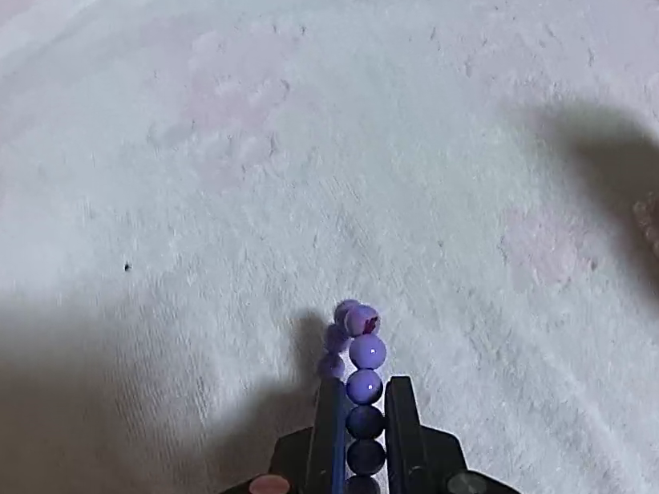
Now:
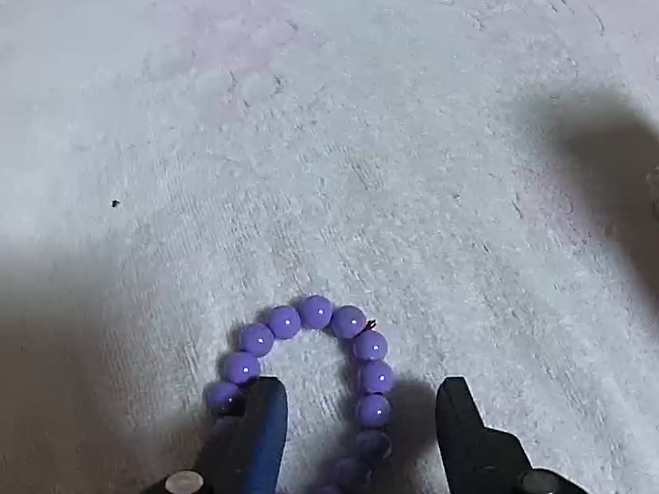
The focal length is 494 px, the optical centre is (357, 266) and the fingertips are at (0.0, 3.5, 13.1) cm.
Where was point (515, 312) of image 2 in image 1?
[499, 352]
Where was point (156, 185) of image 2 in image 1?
[164, 249]
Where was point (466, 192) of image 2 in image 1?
[452, 239]
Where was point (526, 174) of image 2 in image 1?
[511, 216]
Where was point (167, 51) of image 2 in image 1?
[168, 118]
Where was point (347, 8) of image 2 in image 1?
[338, 63]
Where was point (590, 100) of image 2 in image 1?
[577, 135]
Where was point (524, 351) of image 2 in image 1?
[508, 389]
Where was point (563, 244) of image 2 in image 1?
[547, 283]
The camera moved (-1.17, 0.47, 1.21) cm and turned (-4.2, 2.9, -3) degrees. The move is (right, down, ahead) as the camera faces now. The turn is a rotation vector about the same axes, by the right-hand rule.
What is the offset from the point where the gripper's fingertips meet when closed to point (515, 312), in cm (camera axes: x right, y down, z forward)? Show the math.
In image 1: (499, 352)
Lens distortion: small
With the camera's turn undone = (499, 352) rotated by (4.2, -2.9, 3) degrees = (467, 321)
Disparity in x = 467 - 515 = -48 px
Pixels from centre = 467 - 357 = 110 px
Depth = (focal length * move right - pixels from centre * move ahead) / disparity = (494 * (-1.17) - 110 * 1.21) / (-48) = (-577.98 - 133.1) / (-48) = -711.08 / (-48) = 14.8 cm
Right of the camera ~ 4.9 cm
Down from the camera ~ 1.4 cm
From the fingertips = (right, down, depth) - fingertips = (4.9, 1.4, 14.8) - (0.0, 3.5, 13.1) = (4.9, -2.1, 1.7) cm
Would the fingertips close on that exact spot? no
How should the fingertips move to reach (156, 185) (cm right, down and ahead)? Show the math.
In image 1: (164, 249)
Lens distortion: too large to triangulate
Estimated depth ~ 16.1 cm
Right of the camera ~ -7.0 cm
Down from the camera ~ -2.8 cm
From the fingertips = (right, down, depth) - fingertips = (-7.0, -2.8, 16.1) - (0.0, 3.5, 13.1) = (-7.0, -6.3, 3.0) cm
Would the fingertips close on that exact spot? no
